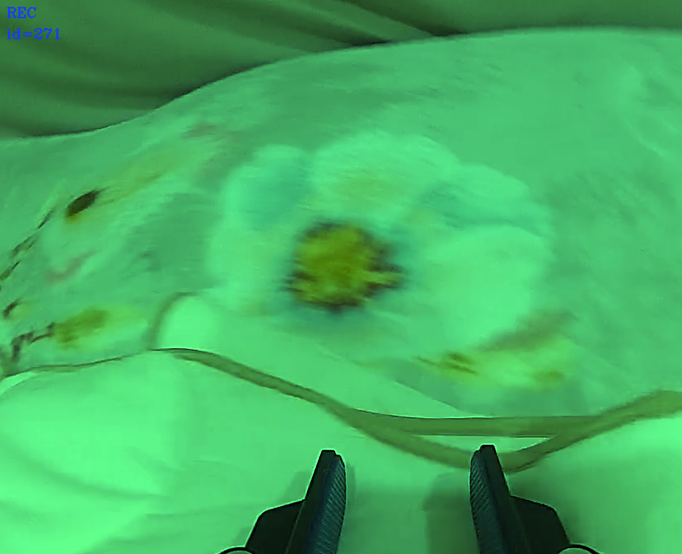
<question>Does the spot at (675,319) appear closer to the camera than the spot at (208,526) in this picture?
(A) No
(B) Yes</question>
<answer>A</answer>
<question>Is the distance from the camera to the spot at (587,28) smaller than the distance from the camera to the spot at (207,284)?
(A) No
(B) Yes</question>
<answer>A</answer>
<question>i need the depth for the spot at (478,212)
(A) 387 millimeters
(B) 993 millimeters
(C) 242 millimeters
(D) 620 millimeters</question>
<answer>C</answer>
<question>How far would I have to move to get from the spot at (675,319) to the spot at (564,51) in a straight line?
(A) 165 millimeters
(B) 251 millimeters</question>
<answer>B</answer>
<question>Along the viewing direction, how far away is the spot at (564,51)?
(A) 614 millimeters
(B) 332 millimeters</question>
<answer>B</answer>
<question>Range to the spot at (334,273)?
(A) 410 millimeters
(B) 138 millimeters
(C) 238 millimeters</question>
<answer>C</answer>
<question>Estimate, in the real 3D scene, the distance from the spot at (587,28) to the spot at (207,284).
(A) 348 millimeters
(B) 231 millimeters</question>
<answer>A</answer>
